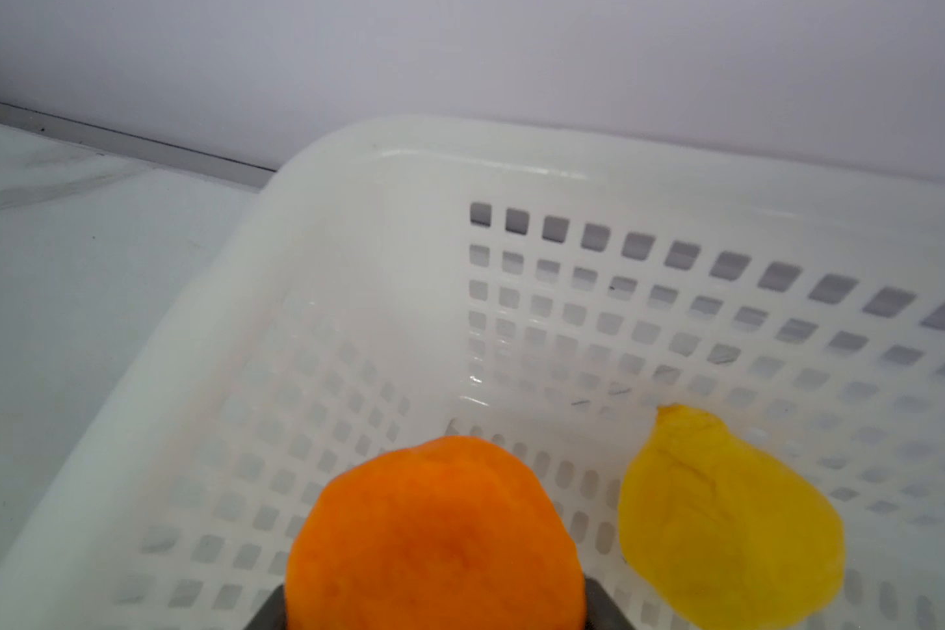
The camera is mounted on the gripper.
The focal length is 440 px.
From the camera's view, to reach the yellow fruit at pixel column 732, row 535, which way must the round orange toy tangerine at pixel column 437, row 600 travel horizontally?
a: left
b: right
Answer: b
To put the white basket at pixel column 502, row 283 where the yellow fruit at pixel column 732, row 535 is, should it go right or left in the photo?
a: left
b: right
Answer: b
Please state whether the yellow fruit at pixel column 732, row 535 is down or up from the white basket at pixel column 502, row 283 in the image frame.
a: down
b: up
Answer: a
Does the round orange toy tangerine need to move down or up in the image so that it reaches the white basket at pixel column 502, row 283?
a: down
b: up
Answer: b
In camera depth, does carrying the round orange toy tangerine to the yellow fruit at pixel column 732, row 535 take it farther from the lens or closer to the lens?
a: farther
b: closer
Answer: a
